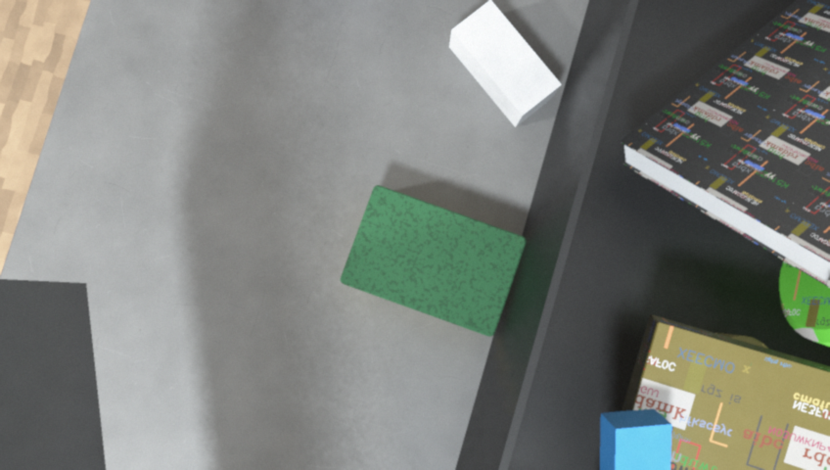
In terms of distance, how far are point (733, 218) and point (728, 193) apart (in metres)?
0.016

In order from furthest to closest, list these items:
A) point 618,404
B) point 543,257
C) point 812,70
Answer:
point 618,404
point 812,70
point 543,257

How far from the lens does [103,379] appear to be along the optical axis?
0.521m

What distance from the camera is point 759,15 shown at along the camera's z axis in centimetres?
54.4

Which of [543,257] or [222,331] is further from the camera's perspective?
[222,331]

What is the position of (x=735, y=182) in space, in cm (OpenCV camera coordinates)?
(18.5, -3.0, 41.1)

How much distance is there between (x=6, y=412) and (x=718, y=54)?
20.35 inches

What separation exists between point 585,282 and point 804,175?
0.170m

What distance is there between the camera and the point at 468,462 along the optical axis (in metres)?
0.460

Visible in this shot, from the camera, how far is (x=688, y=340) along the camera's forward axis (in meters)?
0.428

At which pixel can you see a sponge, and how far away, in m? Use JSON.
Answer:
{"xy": [433, 260], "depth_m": 0.489}

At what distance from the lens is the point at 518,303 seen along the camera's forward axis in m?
0.449

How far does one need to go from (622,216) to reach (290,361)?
0.268 metres

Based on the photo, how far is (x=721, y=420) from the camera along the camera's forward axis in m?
0.423

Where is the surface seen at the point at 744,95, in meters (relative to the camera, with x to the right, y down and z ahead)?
(0.209, -0.088, 0.451)

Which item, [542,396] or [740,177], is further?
[542,396]

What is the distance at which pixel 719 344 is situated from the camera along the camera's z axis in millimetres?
424

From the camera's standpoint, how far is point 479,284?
0.488 meters
